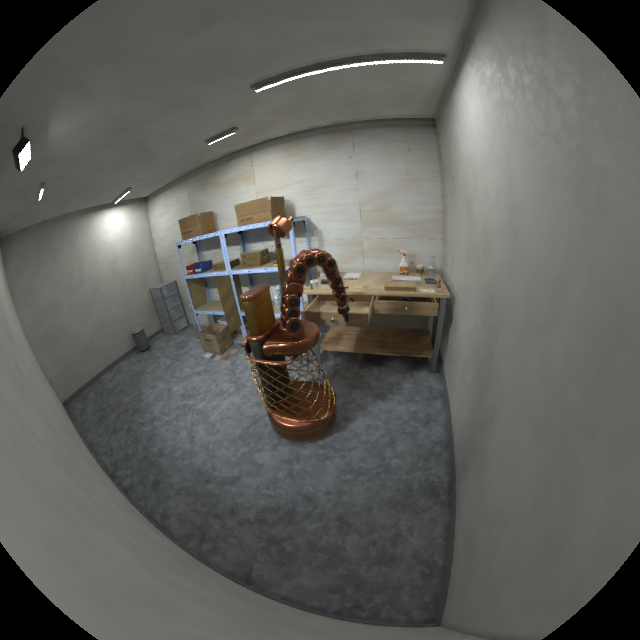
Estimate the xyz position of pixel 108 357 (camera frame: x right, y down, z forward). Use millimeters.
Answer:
(-3398, 603, 2656)

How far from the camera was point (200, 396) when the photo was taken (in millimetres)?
2155

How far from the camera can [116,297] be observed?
9.164ft

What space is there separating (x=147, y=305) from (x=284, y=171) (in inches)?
128.08

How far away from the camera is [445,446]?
1.372 metres

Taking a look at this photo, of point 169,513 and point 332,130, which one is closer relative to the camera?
point 169,513

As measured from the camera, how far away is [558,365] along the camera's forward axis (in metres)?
0.404

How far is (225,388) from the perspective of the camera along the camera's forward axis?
7.422ft

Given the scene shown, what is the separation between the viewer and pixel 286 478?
4.375 ft

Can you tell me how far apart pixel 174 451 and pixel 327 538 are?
4.611 ft

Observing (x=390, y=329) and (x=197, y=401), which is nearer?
(x=197, y=401)

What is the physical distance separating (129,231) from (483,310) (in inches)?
186.15

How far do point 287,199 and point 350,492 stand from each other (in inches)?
110.79

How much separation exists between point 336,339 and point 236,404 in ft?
4.119

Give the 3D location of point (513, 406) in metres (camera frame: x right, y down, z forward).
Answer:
(0.738, 0.330, 0.637)

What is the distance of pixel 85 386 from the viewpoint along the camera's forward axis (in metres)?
2.185

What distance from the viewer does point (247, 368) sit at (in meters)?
2.565

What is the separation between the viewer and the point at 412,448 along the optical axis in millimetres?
1428

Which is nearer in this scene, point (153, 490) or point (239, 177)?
point (153, 490)

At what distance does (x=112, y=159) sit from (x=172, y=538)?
3074 mm

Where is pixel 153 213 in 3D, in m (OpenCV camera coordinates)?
(-2.931, -1.875, 3.107)

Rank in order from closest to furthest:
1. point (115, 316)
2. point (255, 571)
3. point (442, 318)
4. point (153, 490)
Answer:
point (255, 571), point (153, 490), point (442, 318), point (115, 316)

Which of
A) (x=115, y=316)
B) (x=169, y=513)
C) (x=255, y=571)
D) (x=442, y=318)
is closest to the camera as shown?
(x=255, y=571)
